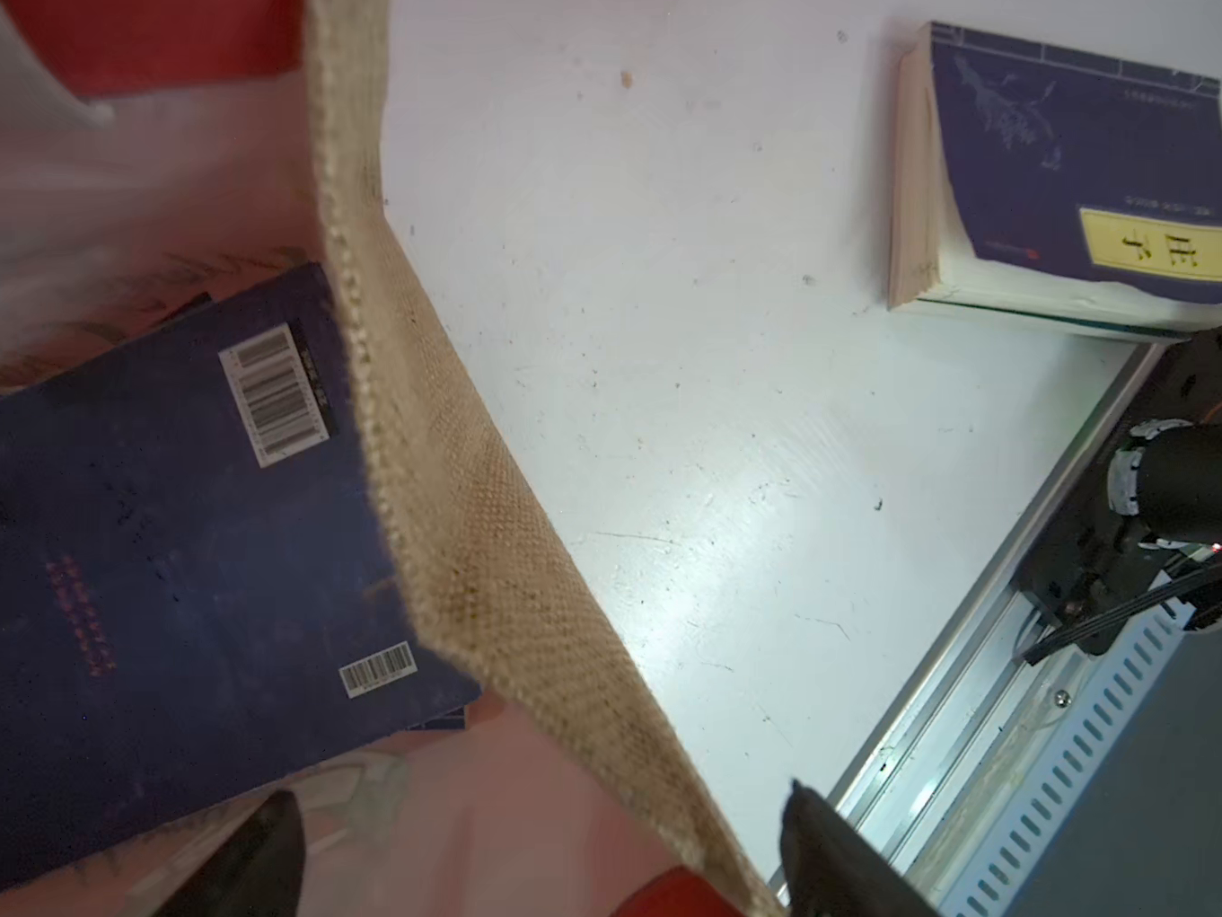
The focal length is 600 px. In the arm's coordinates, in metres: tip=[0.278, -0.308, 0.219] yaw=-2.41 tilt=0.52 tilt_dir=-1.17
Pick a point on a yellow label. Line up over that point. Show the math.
Yellow label: at (1183, 251)
Going straight down, the gripper lands at: (460, 605)
Gap right in the image ≈ 0.368 m
Gap up in the image ≈ 0.167 m
Image right, in the arm's axes = (cos(yaw), sin(yaw)) = (cos(-2.41), sin(-2.41)) = (-0.744, -0.668)
Image up, in the arm's axes = (-sin(yaw), cos(yaw)) = (0.668, -0.744)
Move = gap right × image right + gap up × image up = 0.368 × (-0.744, -0.668) + 0.167 × (0.668, -0.744) = (-0.162, -0.370) m
Target = tip + move = (0.278, -0.308) + (-0.162, -0.370) = (0.116, -0.678) m
Distance to move = √((-0.162)² + (-0.370)²) = 0.404 m
Already lined up (within 0.02 m)? 0.404 ≥ 0.02, so no
